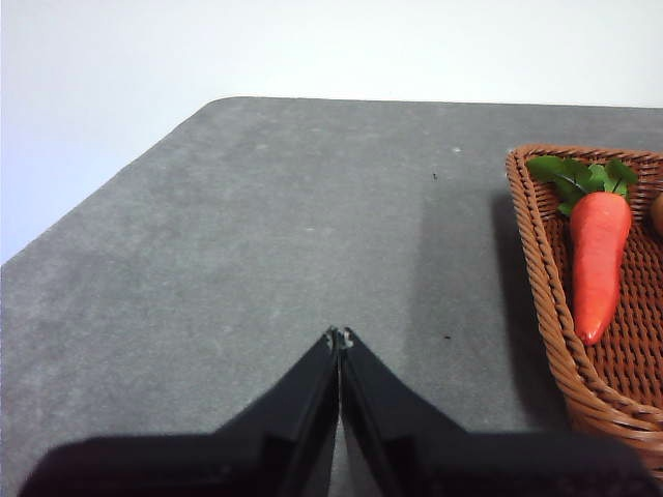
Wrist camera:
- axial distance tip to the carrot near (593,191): 25.0 centimeters
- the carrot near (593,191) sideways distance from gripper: 19.3 centimeters right
